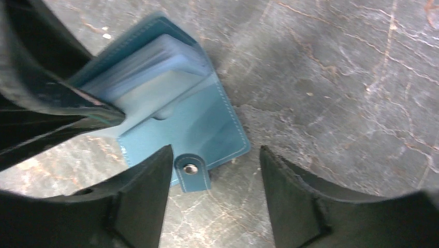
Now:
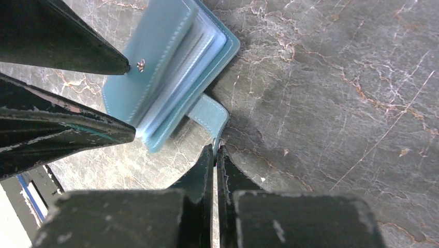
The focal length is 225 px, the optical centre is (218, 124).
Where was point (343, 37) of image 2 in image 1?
[350, 162]
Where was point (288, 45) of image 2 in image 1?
[307, 156]
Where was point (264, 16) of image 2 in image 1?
[290, 126]
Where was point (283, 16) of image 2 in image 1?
[307, 131]
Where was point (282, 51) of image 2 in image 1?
[301, 159]
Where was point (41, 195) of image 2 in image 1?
out of view
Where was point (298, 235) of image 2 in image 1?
on the gripper
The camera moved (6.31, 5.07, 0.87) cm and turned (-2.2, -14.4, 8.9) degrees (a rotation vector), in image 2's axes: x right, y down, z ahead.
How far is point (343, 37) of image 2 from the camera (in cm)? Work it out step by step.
Match in image 1: (350, 162)
Lens distortion: small
Corrected for the turn = (350, 162) rotated by (2.2, 14.4, -8.9) degrees = (445, 130)
Disparity in x = 445 - 343 = 102 px
Pixels from centre = 445 - 218 = 227 px
Depth = (focal length · move right - pixels from centre · move ahead) / disparity = (225 · 6.31 - 227 · 0.87) / 102 = (1419.75 - 197.49) / 102 = 1222.26 / 102 = 12.0 cm
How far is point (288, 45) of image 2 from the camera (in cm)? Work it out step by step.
Match in image 1: (307, 156)
Lens distortion: small
Corrected for the turn = (307, 156) rotated by (2.2, 14.4, -8.9) degrees = (385, 130)
Disparity in x = 385 - 288 = 97 px
Pixels from centre = 385 - 218 = 167 px
Depth = (focal length · move right - pixels from centre · move ahead) / disparity = (225 · 6.31 - 167 · 0.87) / 97 = (1419.75 - 145.29) / 97 = 1274.46 / 97 = 13.1 cm
